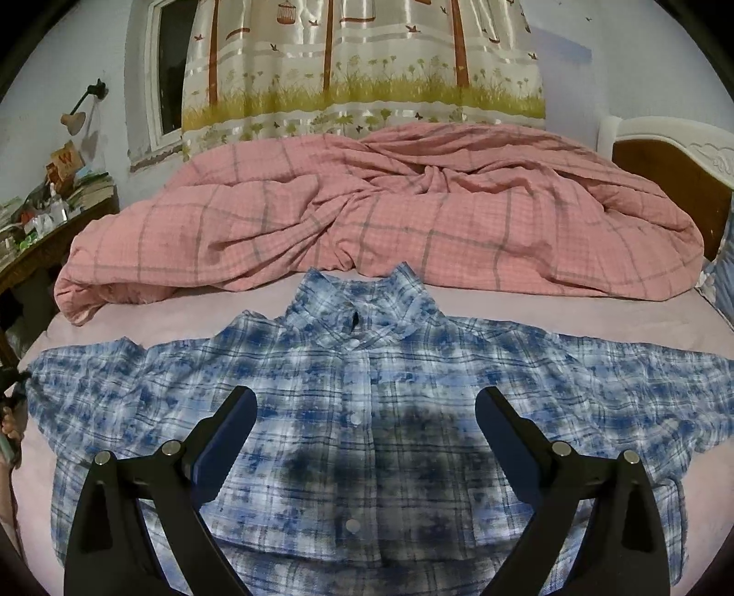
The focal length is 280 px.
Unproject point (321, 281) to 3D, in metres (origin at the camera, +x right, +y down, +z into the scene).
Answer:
(-0.061, -0.037, 0.379)

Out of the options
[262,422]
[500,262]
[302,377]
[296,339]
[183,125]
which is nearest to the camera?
[262,422]

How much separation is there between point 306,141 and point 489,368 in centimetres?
58.7

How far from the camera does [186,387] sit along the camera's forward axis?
0.261 meters

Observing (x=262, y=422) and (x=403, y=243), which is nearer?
(x=262, y=422)

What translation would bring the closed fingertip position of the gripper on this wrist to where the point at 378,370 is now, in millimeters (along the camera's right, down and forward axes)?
(12, 27, 158)

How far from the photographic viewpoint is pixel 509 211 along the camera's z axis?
37.7cm

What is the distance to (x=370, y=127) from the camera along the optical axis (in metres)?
0.802

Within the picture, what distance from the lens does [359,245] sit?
444 millimetres

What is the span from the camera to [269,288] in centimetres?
43.8

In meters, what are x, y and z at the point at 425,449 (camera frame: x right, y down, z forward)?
(0.050, 0.119, 0.215)

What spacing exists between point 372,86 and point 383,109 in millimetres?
91

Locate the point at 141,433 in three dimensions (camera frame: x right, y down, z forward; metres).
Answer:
(-0.238, 0.131, 0.205)

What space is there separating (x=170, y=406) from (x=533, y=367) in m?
0.396

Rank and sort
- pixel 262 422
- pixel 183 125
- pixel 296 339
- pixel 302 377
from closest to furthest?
pixel 262 422 < pixel 302 377 < pixel 296 339 < pixel 183 125

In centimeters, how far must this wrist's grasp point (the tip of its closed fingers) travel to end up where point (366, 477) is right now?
11.7

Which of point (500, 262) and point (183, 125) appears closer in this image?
point (500, 262)

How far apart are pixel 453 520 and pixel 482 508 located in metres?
0.025

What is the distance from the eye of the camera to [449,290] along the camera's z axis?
397 mm

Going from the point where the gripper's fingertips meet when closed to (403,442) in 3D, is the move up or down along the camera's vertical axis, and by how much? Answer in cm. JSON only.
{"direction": "down", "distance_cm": 7.8}

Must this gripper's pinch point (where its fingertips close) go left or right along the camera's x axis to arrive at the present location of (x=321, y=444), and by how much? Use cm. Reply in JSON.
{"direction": "left", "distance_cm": 3.9}

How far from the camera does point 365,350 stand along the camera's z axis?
1.005ft

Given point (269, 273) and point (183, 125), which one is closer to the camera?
point (269, 273)

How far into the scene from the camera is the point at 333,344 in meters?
0.316

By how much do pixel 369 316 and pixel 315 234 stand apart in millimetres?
205

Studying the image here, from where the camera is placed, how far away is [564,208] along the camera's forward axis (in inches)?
14.27

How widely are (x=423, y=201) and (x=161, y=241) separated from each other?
0.442 meters
